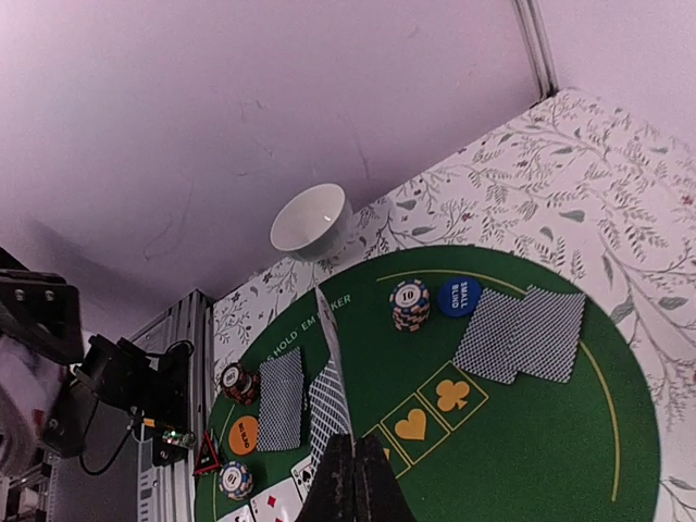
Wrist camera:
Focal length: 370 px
[INFO] lens-to-blue disc at column 460, row 294 distance: 36.7 cm
[INFO] width across the blue disc at column 460, row 294: 4.3 cm
[INFO] distance camera to the orange disc at column 245, row 430: 38.4 cm
